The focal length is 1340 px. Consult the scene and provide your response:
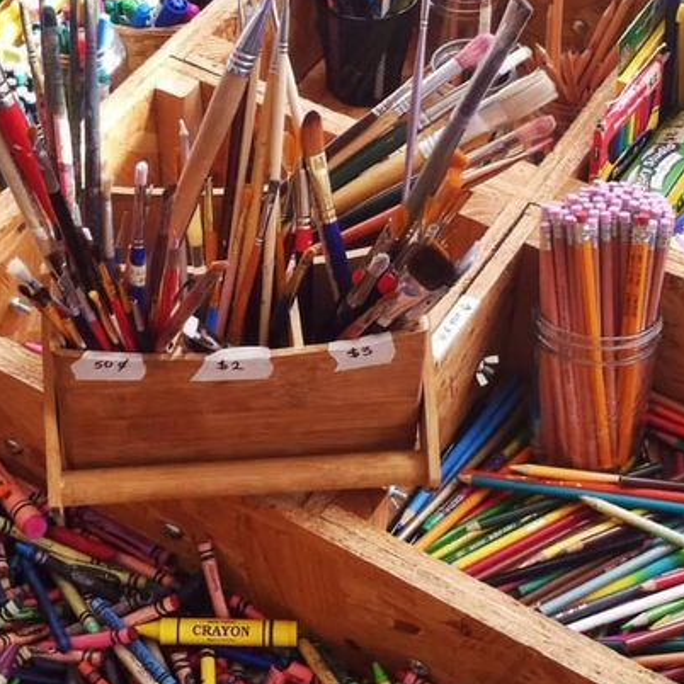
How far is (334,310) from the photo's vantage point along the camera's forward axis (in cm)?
113

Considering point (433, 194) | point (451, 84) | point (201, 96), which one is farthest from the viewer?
point (201, 96)

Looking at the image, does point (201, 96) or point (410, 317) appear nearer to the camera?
point (410, 317)

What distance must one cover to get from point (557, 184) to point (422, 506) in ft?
1.20

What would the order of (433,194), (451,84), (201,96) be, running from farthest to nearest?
(201,96) > (451,84) > (433,194)

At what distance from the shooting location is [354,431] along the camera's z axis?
1.16m

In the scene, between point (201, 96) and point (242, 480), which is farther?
point (201, 96)

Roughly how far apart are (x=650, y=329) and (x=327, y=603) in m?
0.40

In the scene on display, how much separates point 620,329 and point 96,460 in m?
0.50

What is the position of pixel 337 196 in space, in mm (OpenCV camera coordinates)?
(-4, -128, 1188)

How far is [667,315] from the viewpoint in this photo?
1.34m

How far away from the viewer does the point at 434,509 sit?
4.24 ft

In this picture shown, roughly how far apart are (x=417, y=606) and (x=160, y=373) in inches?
11.4

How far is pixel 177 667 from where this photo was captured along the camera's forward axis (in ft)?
3.86

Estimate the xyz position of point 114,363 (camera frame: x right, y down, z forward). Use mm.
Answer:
(-181, 17, 1063)

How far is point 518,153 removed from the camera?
3.75 ft

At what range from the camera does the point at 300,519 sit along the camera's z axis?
1.14m

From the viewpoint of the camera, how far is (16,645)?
1.16 meters

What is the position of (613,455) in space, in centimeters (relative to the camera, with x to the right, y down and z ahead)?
(27, 11, 134)

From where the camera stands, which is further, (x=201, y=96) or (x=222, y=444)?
(x=201, y=96)

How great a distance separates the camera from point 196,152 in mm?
1020

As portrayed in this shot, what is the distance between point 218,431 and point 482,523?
11.8 inches

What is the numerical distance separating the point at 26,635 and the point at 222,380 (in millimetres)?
316
